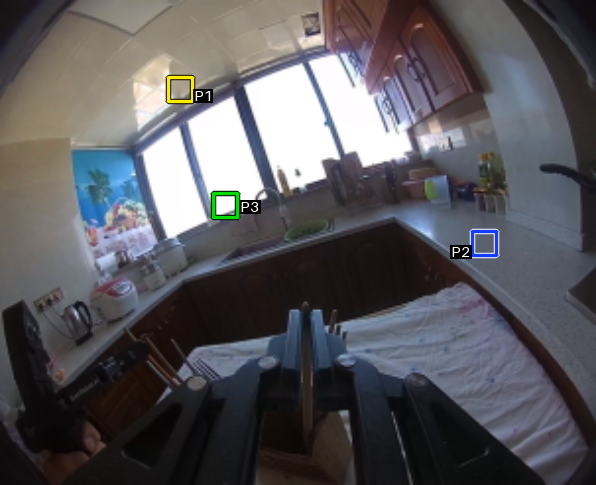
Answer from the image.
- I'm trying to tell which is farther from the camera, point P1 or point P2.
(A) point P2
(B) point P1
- (B)
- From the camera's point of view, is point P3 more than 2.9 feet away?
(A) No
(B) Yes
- (B)
